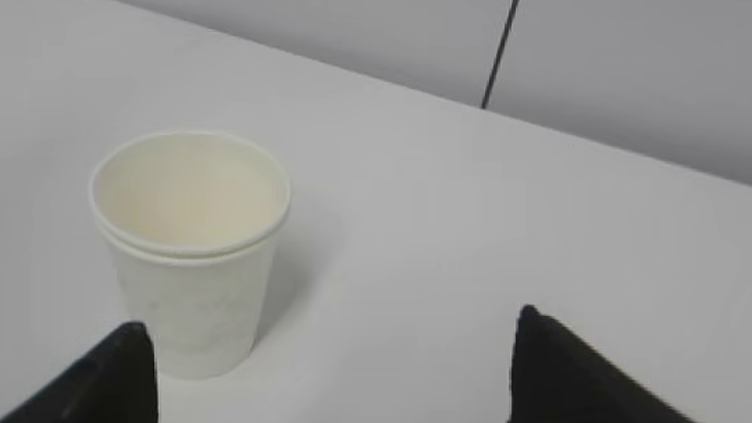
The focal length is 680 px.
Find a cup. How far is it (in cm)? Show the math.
Location: (189, 203)
Edges: (165, 133), (249, 352)
Size in the image = √((249 − 165)² + (352 − 133)²) = 235 px
Real size ≈ 10.0 cm
Distance = focal length × real size / size in the image = 680 × 10.0 / 235 = 28.9 cm
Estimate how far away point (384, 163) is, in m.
0.431
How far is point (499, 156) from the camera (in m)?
0.453
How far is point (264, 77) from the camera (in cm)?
49.3
